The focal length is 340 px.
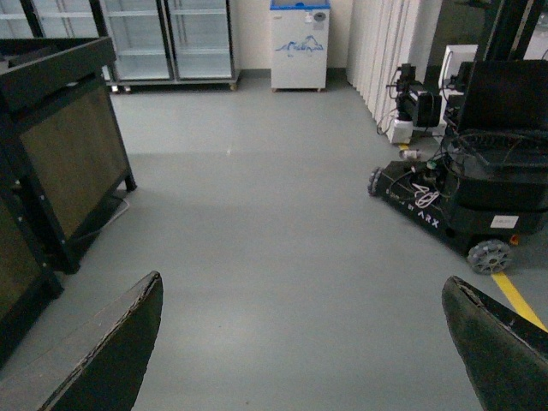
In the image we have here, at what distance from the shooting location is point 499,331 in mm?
77

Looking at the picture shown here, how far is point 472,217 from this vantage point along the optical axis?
1093 mm

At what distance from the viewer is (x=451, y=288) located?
96mm

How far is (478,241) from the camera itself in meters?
1.211

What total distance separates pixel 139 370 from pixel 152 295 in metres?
0.019

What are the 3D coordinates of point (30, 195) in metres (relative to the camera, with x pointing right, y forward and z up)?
(-0.737, 1.020, 0.042)

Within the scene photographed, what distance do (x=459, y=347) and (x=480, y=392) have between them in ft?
0.037

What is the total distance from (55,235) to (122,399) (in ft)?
4.082

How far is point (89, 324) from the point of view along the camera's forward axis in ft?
0.247

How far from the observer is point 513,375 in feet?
0.243

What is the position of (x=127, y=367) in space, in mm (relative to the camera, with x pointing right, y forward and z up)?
(-35, 80, -38)

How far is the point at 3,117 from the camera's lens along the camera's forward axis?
914 mm

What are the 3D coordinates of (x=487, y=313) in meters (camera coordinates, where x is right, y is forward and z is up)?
(0.051, 0.081, -0.025)

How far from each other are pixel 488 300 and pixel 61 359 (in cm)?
9.7

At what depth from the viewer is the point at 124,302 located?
8.3cm

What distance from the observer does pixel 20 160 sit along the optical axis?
966mm
